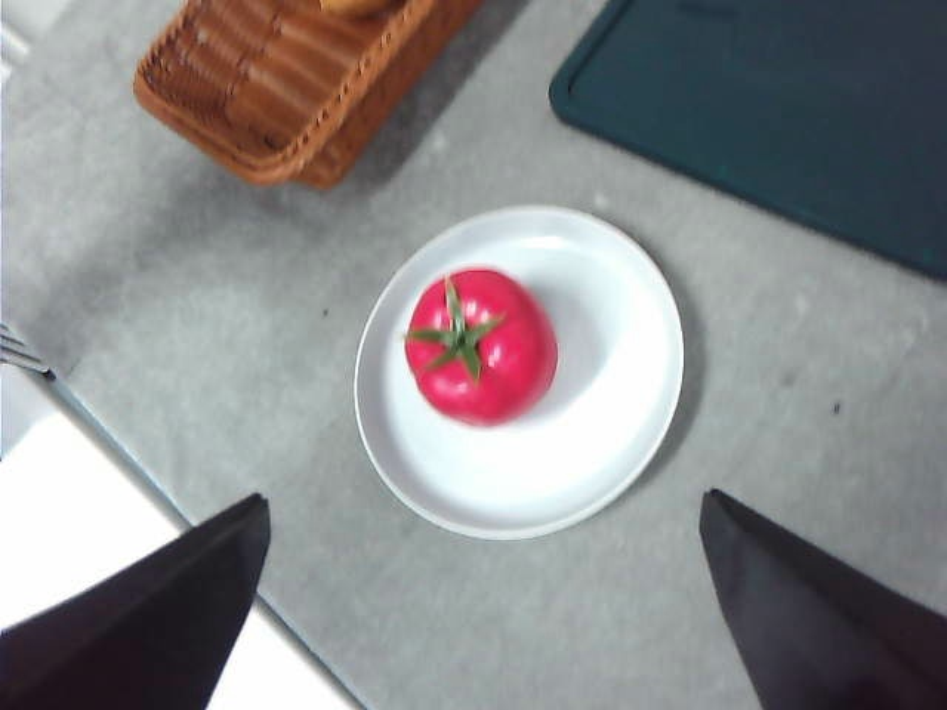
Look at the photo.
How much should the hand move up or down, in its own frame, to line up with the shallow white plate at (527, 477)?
Down: 11.6 centimeters.
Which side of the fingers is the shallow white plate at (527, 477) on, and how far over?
Right: 2.2 centimeters.
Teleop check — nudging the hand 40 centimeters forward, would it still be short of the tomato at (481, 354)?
No.
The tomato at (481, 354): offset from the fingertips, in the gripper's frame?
Left: 0.2 centimeters, then down: 4.2 centimeters, then forward: 18.9 centimeters.
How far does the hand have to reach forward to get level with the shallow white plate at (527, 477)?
20.0 centimeters.
